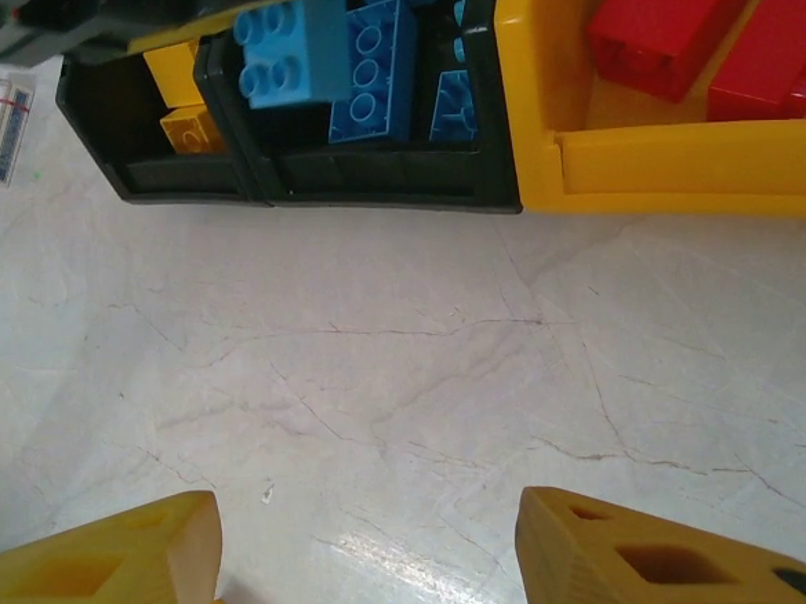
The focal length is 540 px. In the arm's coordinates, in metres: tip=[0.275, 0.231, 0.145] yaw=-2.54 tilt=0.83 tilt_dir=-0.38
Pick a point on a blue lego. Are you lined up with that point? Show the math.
Blue lego: pixel (296, 47)
Going straight down, the gripper lands at: (549, 465)
Offset right in the picture ≈ -0.039 m
Offset up in the picture ≈ 0.126 m
Picture right, in the arm's axes = (cos(yaw), sin(yaw)) = (cos(-2.54), sin(-2.54)) = (-0.824, -0.566)
Picture up, in the arm's axes = (-sin(yaw), cos(yaw)) = (0.566, -0.824)
Move = offset right × picture right + offset up × picture up = -0.039 × (-0.824, -0.566) + 0.126 × (0.566, -0.824) = (0.103, -0.082) m
Target = tip + move = (0.275, 0.231) + (0.103, -0.082) = (0.378, 0.149) m
Length of the move = √(0.103² + (-0.082)²) = 0.132 m
Lined up (within 0.02 m)? 0.132 ≥ 0.02, so no
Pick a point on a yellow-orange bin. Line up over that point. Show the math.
Yellow-orange bin: pixel (602, 146)
Going straight down, the gripper lands at: (549, 465)
Offset right in the picture ≈ 0.035 m
Offset up in the picture ≈ 0.097 m
Picture right, in the arm's axes = (cos(yaw), sin(yaw)) = (cos(-2.54), sin(-2.54)) = (-0.824, -0.566)
Picture up, in the arm's axes = (-sin(yaw), cos(yaw)) = (0.566, -0.824)
Move = offset right × picture right + offset up × picture up = 0.035 × (-0.824, -0.566) + 0.097 × (0.566, -0.824) = (0.026, -0.100) m
Target = tip + move = (0.275, 0.231) + (0.026, -0.100) = (0.301, 0.131) m
Length of the move = √(0.026² + (-0.100)²) = 0.103 m
Lined up before moving (within 0.02 m)? 0.103 ≥ 0.02, so no
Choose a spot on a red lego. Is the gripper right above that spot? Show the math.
Red lego: pixel (654, 31)
Going straight down, the gripper lands at: (549, 465)
Offset right in the picture ≈ 0.053 m
Offset up in the picture ≈ 0.137 m
Picture right, in the arm's axes = (cos(yaw), sin(yaw)) = (cos(-2.54), sin(-2.54)) = (-0.824, -0.566)
Picture up, in the arm's axes = (-sin(yaw), cos(yaw)) = (0.566, -0.824)
Move = offset right × picture right + offset up × picture up = 0.053 × (-0.824, -0.566) + 0.137 × (0.566, -0.824) = (0.034, -0.143) m
Target = tip + move = (0.275, 0.231) + (0.034, -0.143) = (0.309, 0.088) m
Length of the move = √(0.034² + (-0.143)²) = 0.147 m
Lined up (within 0.02 m)? 0.147 ≥ 0.02, so no
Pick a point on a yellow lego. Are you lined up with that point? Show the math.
Yellow lego: pixel (191, 130)
Going straight down, the gripper lands at: (549, 465)
Offset right in the picture ≈ -0.175 m
Offset up in the picture ≈ 0.180 m
Picture right, in the arm's axes = (cos(yaw), sin(yaw)) = (cos(-2.54), sin(-2.54)) = (-0.824, -0.566)
Picture up, in the arm's axes = (-sin(yaw), cos(yaw)) = (0.566, -0.824)
Move = offset right × picture right + offset up × picture up = -0.175 × (-0.824, -0.566) + 0.180 × (0.566, -0.824) = (0.246, -0.049) m
Target = tip + move = (0.275, 0.231) + (0.246, -0.049) = (0.521, 0.182) m
Length of the move = √(0.246² + (-0.049)²) = 0.251 m
Lined up (within 0.02 m)? 0.251 ≥ 0.02, so no
